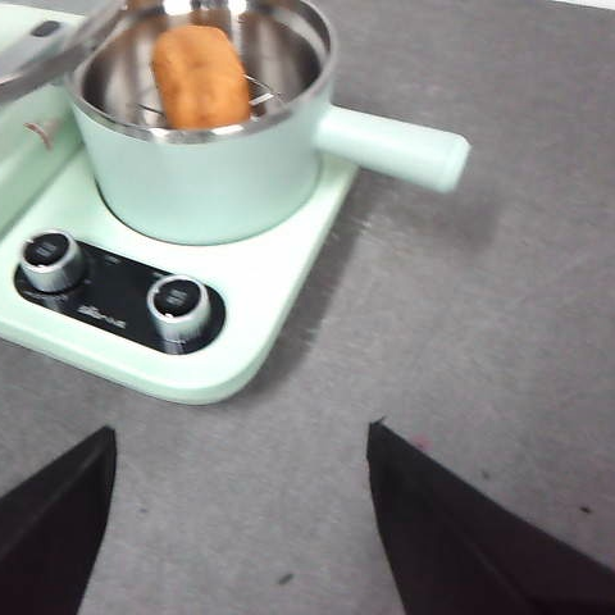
how far left right up down to get on the orange-brown potato at (199, 76)
Tell me briefly. Answer: Roughly 2.2cm left and 7.5cm up.
If we only count the gripper's forward direction, how far is the orange-brown potato at (199, 76) from the fingertips? Tell me briefly. Answer: Around 24.5cm to go.
